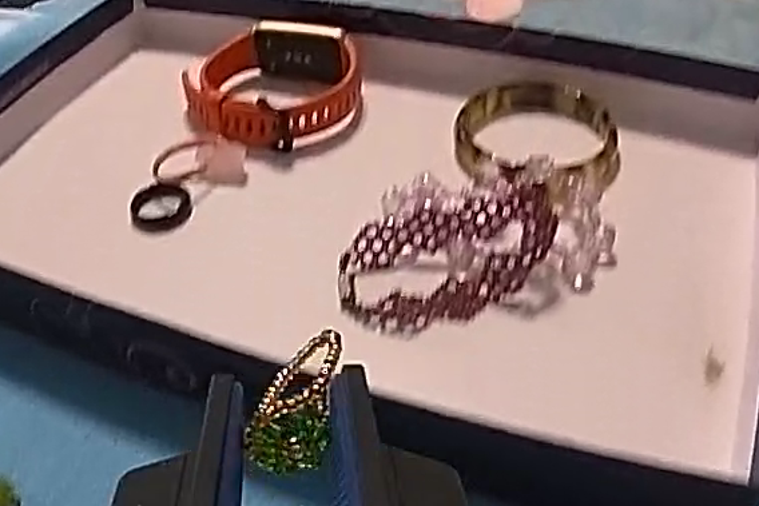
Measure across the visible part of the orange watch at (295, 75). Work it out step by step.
Actual size ≈ 7.2 cm
Endpoints: (195, 128), (353, 46)
Size in the image = √((353 - 195)² + (128 - 46)²) = 178 px
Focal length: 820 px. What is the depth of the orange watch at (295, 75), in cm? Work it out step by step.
Distance from the camera = focal length × actual size / size in the image = 820 × 7.2 / 178 = 33.2 cm
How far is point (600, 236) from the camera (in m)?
0.25
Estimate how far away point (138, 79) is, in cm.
37.2
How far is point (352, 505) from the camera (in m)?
0.09
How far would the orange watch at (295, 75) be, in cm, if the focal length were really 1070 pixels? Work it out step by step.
Distance from the camera = focal length × actual size / size in the image = 1070 × 7.2 / 178 = 43.3 cm
